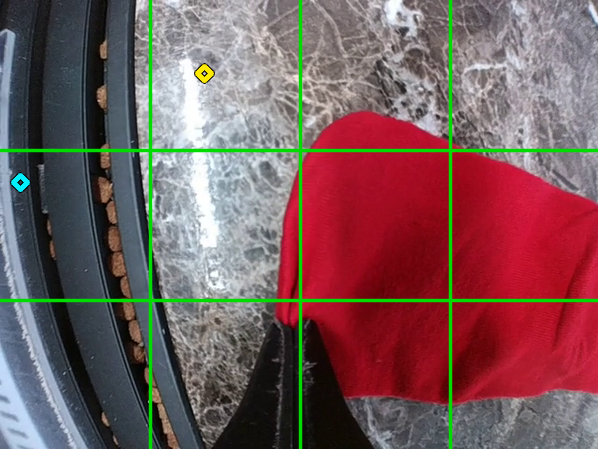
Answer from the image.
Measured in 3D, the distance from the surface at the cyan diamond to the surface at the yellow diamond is 7.9 cm.
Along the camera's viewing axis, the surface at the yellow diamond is 8.5 cm out.
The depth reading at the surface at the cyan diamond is 8.8 cm.
